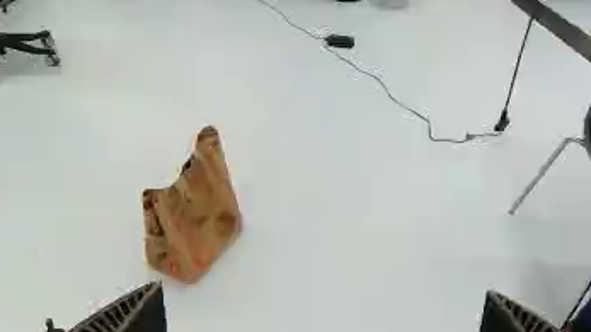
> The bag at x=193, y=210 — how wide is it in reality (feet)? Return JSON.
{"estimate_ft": 1.3}
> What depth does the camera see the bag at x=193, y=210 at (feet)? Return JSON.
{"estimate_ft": 4.0}
